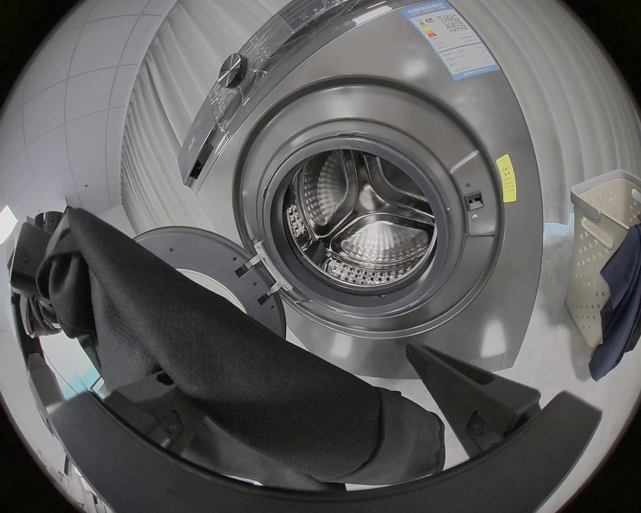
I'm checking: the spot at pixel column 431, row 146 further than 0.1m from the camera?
yep
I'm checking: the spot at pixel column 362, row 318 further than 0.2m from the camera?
yep
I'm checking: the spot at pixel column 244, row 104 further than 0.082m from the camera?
yep
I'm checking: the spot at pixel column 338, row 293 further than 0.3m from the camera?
yep
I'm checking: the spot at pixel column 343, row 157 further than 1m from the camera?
nope
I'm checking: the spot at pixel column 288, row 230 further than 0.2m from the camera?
yep
